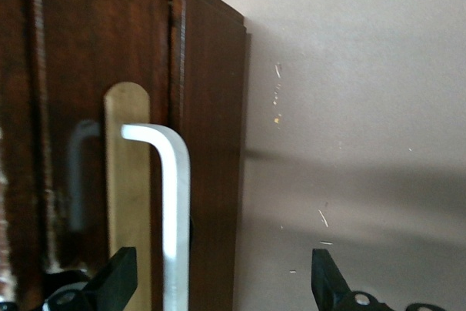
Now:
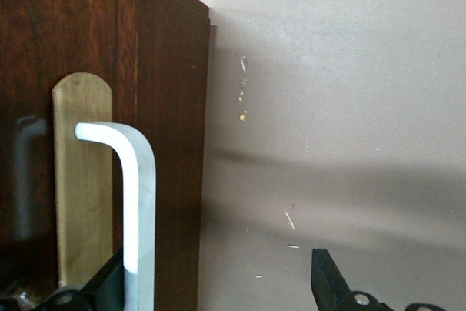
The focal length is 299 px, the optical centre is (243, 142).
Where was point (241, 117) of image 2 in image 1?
[276, 120]
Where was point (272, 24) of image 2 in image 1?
[306, 31]
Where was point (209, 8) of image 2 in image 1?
[244, 17]
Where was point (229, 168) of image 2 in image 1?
[264, 169]
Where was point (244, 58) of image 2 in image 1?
[278, 64]
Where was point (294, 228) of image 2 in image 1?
[327, 225]
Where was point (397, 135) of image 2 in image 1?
[429, 136]
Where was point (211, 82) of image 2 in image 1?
[246, 87]
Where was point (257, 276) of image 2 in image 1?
[291, 271]
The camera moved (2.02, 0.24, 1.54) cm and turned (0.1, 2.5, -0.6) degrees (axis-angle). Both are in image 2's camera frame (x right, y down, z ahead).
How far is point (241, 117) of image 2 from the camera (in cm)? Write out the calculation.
In image 1: (276, 120)
Lens distortion: small
Without the rotation = (276, 120) rotated by (-0.1, -2.5, 0.6) degrees = (263, 121)
Parallax in x = 263 − 241 = 22 px
Pixels from centre = 263 − 243 = 20 px
Depth = (focal length × move right − pixels from centre × move ahead) ÷ parallax = (299 × 2.02 − 20 × 1.54) ÷ 22 = (603.98 − 30.8) ÷ 22 = 573.18 ÷ 22 = 26.1 cm
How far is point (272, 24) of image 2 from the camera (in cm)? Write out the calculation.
In image 1: (306, 31)
Lens distortion: small
Without the rotation = (306, 31) rotated by (-0.1, -2.5, 0.6) degrees = (294, 33)
Parallax in x = 294 − 272 = 22 px
Pixels from centre = 294 − 243 = 51 px
Depth = (focal length × move right − pixels from centre × move ahead) ÷ parallax = (299 × 2.02 − 51 × 1.54) ÷ 22 = (603.98 − 78.54) ÷ 22 = 525.44 ÷ 22 = 23.9 cm
